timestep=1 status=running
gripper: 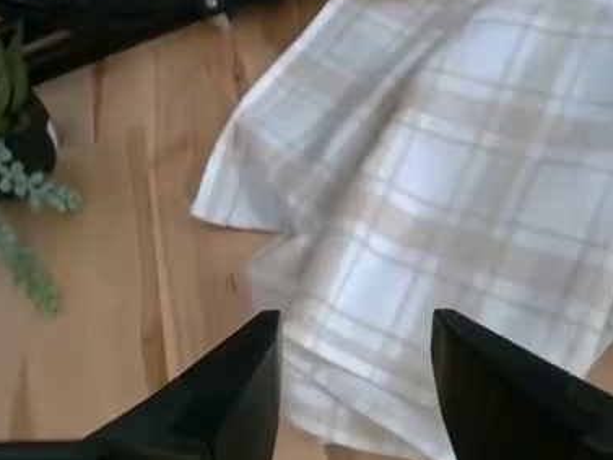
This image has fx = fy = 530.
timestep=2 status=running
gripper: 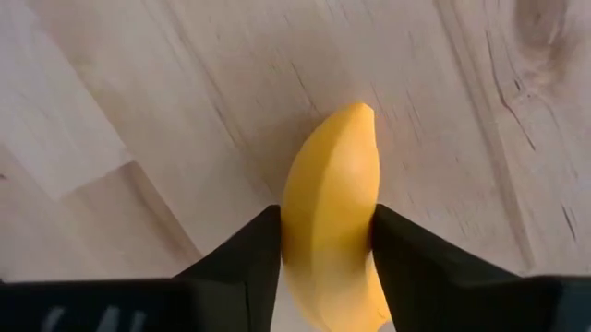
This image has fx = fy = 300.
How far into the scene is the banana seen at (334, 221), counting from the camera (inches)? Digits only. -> 3.5
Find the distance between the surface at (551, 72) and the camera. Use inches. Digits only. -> 4.1
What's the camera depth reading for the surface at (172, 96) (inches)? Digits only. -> 4.3
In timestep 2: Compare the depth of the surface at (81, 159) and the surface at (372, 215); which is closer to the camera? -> surface at (372, 215)
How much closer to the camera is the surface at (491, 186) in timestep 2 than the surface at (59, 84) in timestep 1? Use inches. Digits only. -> 13.1
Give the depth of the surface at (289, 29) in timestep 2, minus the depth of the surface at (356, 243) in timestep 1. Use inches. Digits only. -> -7.3
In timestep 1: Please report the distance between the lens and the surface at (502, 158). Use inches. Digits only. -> 11.4
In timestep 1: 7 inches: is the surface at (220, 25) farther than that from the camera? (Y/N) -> Y
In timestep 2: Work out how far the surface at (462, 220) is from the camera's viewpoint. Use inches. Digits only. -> 4.9
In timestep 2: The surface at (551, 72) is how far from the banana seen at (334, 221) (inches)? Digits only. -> 3.7
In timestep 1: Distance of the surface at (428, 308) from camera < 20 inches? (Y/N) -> Y
